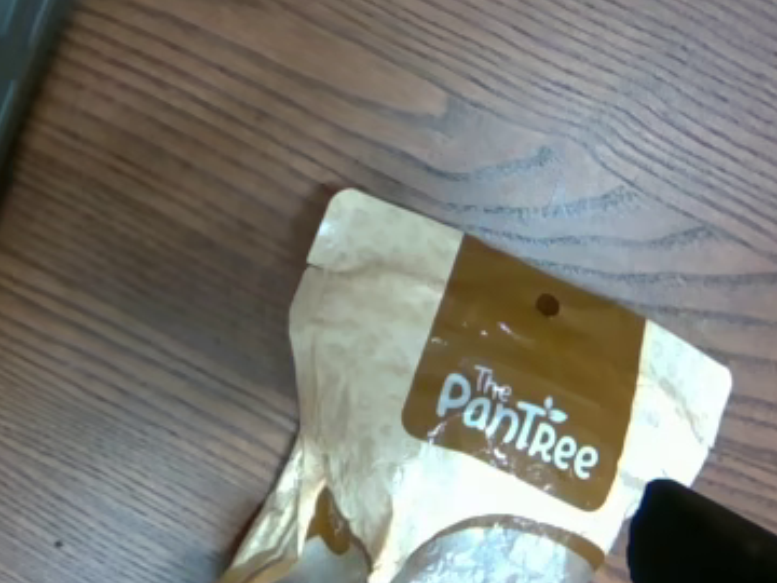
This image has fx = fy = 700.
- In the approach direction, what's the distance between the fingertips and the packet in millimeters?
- 99 millimetres.
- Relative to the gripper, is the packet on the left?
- No.
